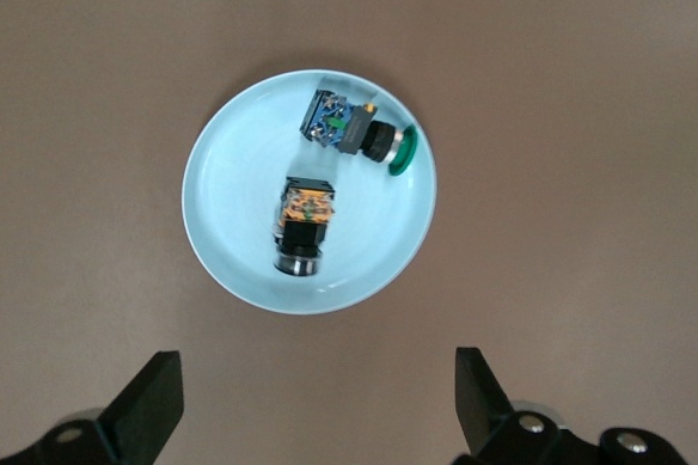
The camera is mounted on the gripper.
finger-to-blue plate at pixel (244, 154) gap: 0.194 m
